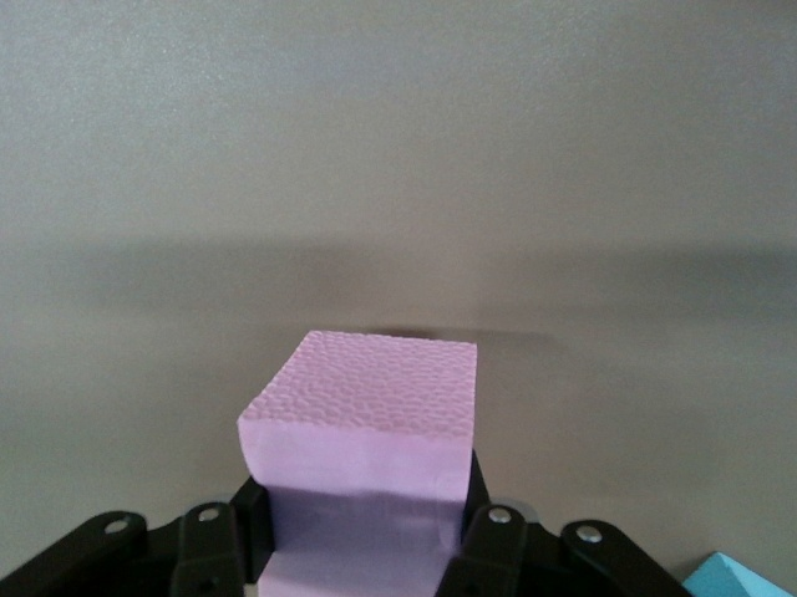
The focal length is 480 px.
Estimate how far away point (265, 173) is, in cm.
19.1
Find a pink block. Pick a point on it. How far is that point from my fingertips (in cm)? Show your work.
Where the fingertips would meet: pixel (372, 486), depth ≈ 16.4 cm
Pink block: pixel (358, 434), depth ≈ 12.2 cm
Ahead = object depth − fingertip depth = 12.2 − 16.4 = -4.2 cm
Right of the fingertips ≈ -0.1 cm
Down from the fingertips ≈ -2.9 cm
Straight-line distance = √(ahead² + right² + down²) = √((-4.2)² + (-0.1)² + (-2.9)²) = 5.1 cm
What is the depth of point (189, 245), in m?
0.201
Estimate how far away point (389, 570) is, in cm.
13.6
